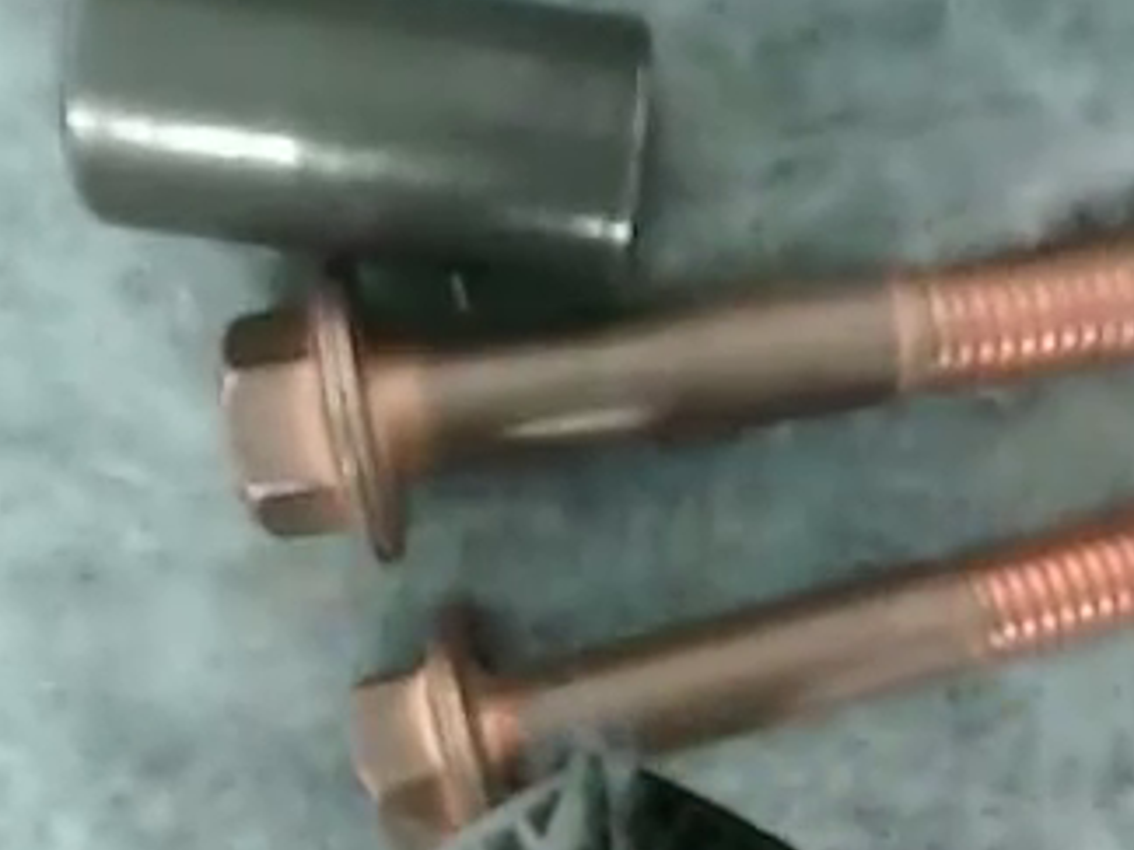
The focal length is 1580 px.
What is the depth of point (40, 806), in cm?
14.3
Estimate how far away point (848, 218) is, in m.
0.138
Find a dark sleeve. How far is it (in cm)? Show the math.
Position in the image: (355, 103)
Edges: (64, 65), (640, 161)
Size in the image = √((640 − 64)² + (161 − 65)²) = 584 px
Actual size ≈ 4.1 cm
Distance = focal length × actual size / size in the image = 1580 × 4.1 / 584 = 11.1 cm
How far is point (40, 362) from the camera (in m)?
0.130
